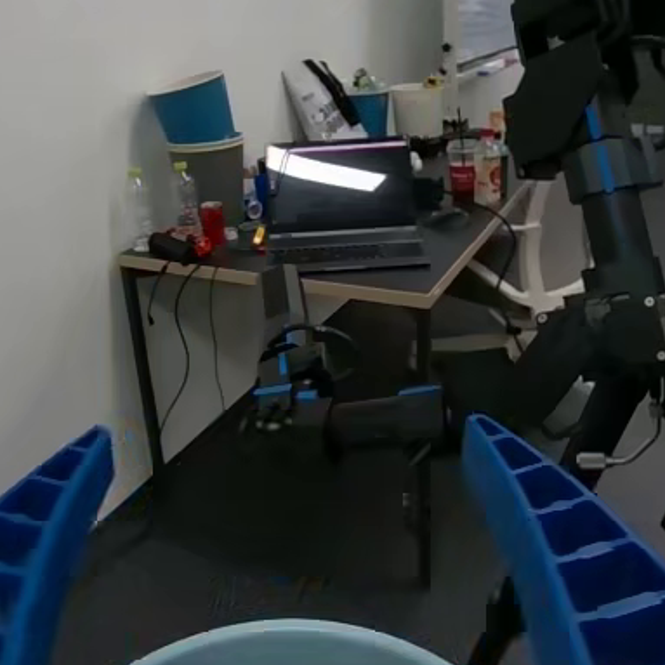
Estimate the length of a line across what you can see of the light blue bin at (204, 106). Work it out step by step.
Actual size: about 17.7 cm
Edges: (158, 117), (228, 103)
Size in the image = sqrt((228 - 158)^2 + (117 - 103)^2) = 71 px
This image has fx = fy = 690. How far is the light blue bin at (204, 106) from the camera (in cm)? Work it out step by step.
Distance = focal length * actual size / size in the image = 690 * 17.7 / 71 = 172.0 cm
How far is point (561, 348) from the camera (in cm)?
34.3
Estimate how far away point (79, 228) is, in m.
1.565
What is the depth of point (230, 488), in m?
1.844
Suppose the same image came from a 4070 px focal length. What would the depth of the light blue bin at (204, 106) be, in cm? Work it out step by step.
Distance = focal length * actual size / size in the image = 4070 * 17.7 / 71 = 1014.6 cm
